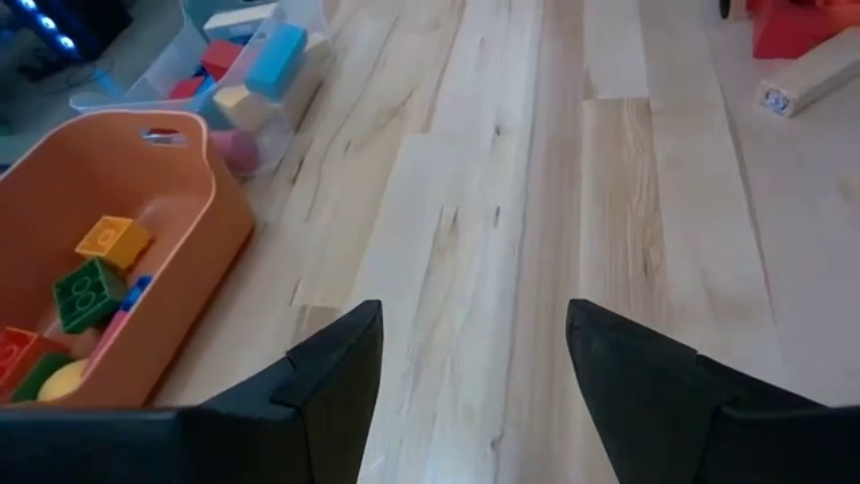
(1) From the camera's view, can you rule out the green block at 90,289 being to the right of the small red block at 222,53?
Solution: yes
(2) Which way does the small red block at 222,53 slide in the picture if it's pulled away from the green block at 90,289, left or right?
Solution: right
